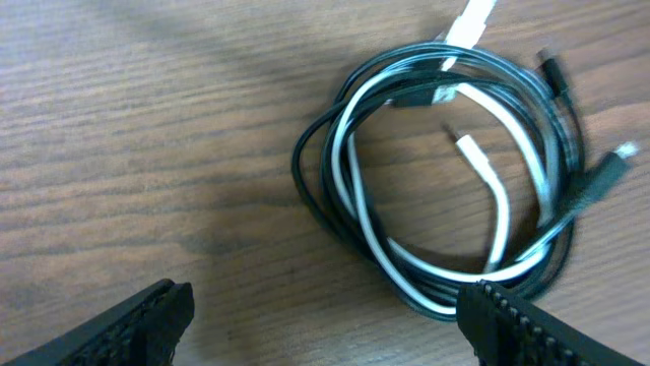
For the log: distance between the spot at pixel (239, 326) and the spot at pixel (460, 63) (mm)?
~179 mm.

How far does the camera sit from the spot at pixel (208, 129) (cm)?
~17.7 cm.

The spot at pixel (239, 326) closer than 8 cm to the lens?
No.

